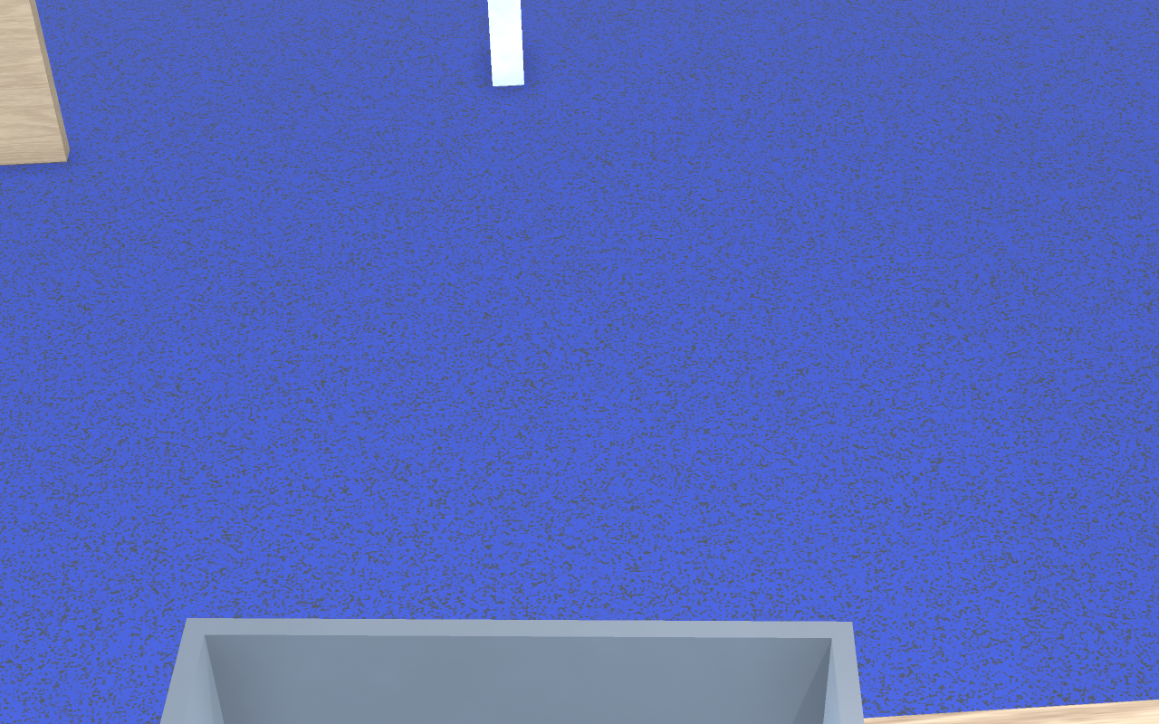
the point at column 721, row 155 observed depth	2.8 metres
depth of the point at column 124, row 333	2.5 metres
the point at column 834, row 305 depth from viewpoint	2.5 metres
true distance the point at column 742, row 623 to the point at column 834, row 305	1.7 metres
